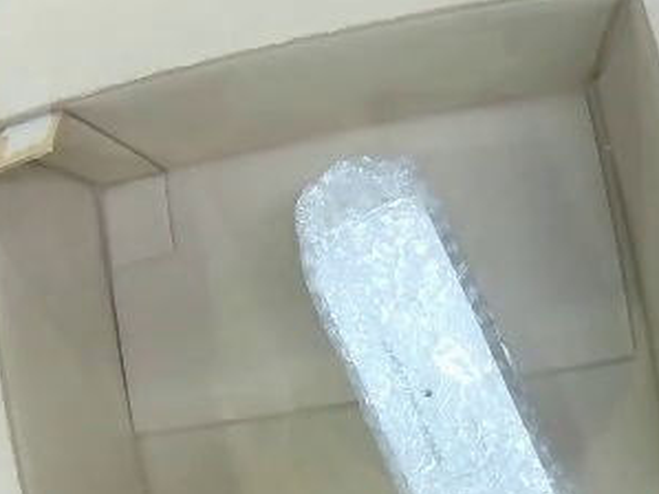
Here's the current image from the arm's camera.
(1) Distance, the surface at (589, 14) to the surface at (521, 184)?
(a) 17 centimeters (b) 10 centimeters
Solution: (b) 10 centimeters
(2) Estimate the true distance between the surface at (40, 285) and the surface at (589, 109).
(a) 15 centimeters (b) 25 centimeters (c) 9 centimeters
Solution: (b) 25 centimeters
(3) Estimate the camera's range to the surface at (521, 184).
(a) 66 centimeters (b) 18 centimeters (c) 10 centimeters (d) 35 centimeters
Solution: (d) 35 centimeters
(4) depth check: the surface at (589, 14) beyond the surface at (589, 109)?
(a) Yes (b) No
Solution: (b) No
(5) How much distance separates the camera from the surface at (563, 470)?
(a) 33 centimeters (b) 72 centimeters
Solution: (a) 33 centimeters
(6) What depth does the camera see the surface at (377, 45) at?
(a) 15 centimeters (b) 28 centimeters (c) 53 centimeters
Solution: (b) 28 centimeters
